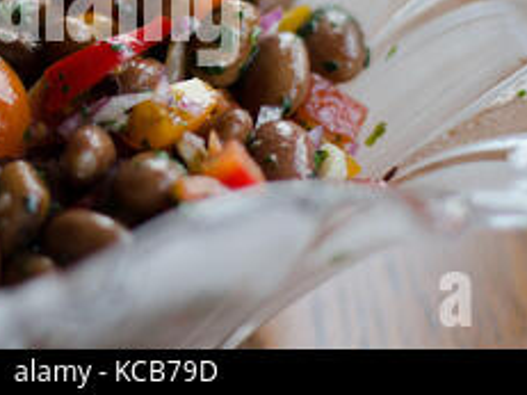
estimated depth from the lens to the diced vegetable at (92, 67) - 9.4 inches
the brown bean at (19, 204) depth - 8.7 inches
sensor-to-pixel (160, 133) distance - 9.2 inches
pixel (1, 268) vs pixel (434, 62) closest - pixel (1, 268)
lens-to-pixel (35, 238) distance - 8.9 inches
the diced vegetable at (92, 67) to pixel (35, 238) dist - 1.2 inches
